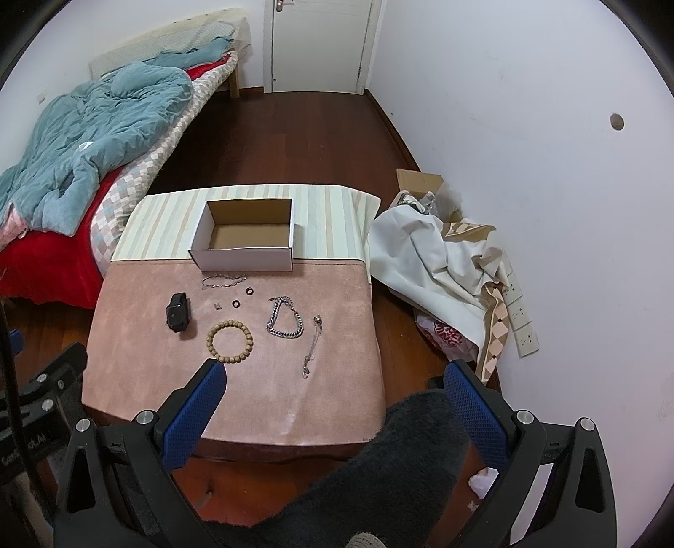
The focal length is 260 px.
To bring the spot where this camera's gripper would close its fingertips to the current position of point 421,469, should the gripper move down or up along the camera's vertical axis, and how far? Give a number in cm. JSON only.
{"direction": "down", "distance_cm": 18.9}

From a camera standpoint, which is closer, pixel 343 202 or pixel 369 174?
pixel 343 202

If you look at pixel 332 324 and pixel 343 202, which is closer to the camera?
pixel 332 324

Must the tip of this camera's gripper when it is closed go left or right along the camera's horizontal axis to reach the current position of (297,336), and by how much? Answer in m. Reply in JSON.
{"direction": "left", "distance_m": 0.062}

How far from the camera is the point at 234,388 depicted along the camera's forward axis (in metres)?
0.360

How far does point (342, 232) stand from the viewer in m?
0.530

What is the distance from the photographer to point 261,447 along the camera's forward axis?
32.4cm

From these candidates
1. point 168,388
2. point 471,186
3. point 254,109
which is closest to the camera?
point 168,388

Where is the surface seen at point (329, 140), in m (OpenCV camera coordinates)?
(-0.036, -0.938, 1.486)

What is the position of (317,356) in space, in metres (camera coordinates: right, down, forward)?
(-0.028, 0.112, 0.403)

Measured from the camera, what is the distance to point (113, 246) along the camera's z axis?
1.565 feet

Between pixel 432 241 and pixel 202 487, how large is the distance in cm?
111.2

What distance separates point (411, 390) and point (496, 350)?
12.60 inches

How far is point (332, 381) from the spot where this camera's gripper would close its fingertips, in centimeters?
28.0

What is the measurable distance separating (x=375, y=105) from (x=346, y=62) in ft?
1.790

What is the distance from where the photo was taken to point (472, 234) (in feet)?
2.467

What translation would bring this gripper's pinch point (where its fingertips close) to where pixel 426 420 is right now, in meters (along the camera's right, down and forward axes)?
(0.122, 0.144, 0.171)

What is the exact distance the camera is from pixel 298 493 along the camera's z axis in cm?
61.2

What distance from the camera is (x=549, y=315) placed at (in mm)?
565

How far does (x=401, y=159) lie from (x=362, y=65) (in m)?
1.247

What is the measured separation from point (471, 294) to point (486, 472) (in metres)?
0.655

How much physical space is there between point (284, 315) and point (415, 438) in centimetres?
28.2

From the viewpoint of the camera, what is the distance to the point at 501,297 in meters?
0.738

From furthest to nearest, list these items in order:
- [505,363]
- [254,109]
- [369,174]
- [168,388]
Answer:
[254,109]
[369,174]
[505,363]
[168,388]

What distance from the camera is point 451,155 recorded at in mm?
976

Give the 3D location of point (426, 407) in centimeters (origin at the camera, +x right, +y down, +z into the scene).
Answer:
(12.7, 17.0, 32.0)

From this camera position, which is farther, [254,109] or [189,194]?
[254,109]
